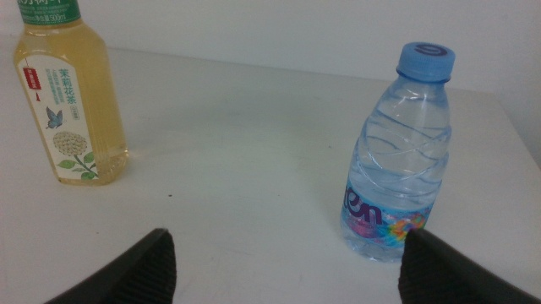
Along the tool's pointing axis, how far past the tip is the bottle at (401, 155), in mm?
125 millimeters

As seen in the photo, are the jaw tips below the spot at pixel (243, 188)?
yes

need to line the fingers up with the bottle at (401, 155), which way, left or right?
right

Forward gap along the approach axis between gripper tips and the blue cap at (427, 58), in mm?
114 millimeters

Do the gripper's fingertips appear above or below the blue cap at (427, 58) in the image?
below

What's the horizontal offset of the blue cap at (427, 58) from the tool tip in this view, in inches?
right: 3.1 inches

